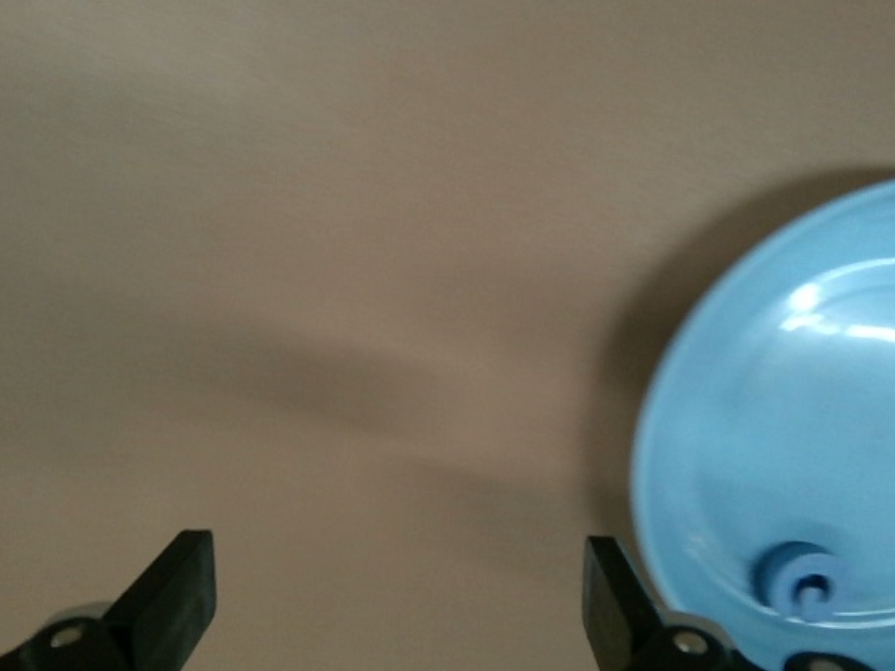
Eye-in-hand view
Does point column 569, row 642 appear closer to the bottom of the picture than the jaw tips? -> yes
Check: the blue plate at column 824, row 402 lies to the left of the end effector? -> no
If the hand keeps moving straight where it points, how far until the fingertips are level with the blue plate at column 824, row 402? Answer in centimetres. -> 7.4
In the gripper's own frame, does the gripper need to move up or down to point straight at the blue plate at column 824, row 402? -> up
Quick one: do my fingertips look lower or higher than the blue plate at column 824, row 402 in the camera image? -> lower
